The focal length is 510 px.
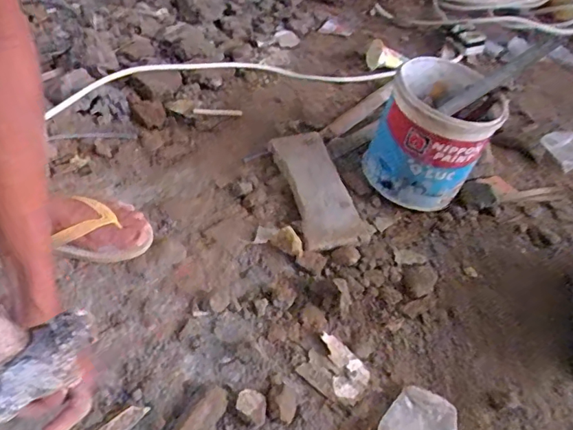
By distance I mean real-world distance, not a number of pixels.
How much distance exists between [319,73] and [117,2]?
0.59 m

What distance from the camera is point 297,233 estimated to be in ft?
2.51

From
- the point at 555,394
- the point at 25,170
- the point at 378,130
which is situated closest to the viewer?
the point at 25,170

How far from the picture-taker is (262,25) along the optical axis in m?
1.35

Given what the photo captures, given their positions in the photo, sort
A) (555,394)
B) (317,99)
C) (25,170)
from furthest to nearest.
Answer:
(317,99), (555,394), (25,170)

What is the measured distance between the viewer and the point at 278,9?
1.42m

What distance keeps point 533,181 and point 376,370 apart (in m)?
0.50

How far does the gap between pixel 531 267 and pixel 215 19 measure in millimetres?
993

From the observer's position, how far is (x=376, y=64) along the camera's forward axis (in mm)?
1166

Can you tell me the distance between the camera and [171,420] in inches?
21.45

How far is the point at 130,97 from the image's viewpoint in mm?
1035

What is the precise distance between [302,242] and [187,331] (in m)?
0.21

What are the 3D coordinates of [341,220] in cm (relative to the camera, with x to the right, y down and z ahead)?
(8.6, 0.9, 80.5)

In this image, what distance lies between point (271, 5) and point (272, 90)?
42.3cm

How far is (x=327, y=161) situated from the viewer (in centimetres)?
90.5

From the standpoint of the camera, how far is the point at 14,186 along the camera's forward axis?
1.254 feet

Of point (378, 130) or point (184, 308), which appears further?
point (378, 130)

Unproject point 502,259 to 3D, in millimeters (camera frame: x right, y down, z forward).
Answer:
(337, 70, 801)

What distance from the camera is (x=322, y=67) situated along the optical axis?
122.2 cm

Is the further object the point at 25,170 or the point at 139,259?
the point at 139,259

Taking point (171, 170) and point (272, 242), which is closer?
point (272, 242)

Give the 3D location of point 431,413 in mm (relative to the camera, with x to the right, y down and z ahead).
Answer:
(162, 223, 575)

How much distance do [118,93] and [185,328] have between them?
23.01 inches
